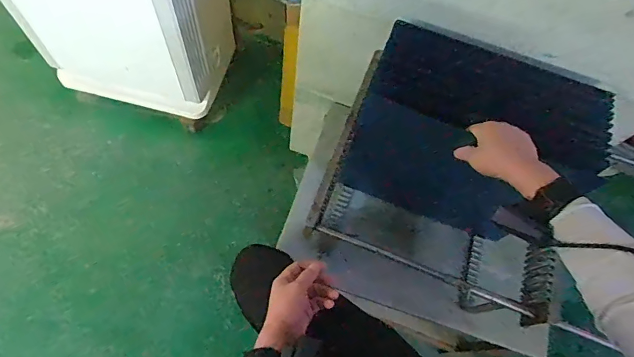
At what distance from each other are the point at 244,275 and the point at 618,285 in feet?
1.877

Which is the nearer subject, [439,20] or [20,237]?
[439,20]

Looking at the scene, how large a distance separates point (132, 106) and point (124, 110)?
3.4cm

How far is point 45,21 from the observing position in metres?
1.308

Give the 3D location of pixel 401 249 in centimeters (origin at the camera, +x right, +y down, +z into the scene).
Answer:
(19.5, 16.6, 95.3)

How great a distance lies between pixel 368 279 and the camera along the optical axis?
0.897 meters

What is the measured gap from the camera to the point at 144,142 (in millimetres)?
1601

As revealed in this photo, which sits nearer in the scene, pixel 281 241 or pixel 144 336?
pixel 281 241

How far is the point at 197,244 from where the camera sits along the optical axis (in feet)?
4.910

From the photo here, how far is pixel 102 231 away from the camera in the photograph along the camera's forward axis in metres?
1.433

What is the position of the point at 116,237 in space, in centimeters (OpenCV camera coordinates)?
(-71.9, 21.1, 143.1)

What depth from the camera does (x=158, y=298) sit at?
135.1 centimetres

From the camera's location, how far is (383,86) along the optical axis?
0.875 m

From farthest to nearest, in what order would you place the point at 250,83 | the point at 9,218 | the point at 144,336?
the point at 250,83, the point at 9,218, the point at 144,336

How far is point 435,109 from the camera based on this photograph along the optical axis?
816 millimetres

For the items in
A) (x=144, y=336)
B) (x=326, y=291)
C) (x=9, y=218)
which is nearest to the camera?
(x=326, y=291)

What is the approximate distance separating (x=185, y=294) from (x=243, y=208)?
0.383 meters

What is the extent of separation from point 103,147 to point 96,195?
0.621ft

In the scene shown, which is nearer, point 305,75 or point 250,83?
point 305,75

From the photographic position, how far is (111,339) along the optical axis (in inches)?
50.28

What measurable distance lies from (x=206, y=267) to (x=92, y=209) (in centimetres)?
48.8

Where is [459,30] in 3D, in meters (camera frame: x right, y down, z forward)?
(0.272, -0.283, 0.796)

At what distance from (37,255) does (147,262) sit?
1.225 ft
